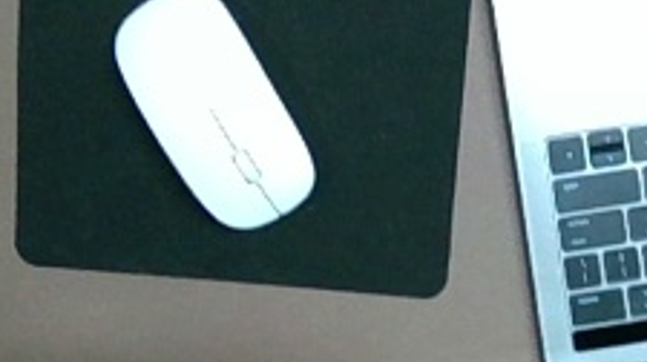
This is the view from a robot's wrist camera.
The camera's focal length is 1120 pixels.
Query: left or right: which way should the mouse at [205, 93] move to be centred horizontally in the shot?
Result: right
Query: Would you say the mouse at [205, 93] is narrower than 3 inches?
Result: yes
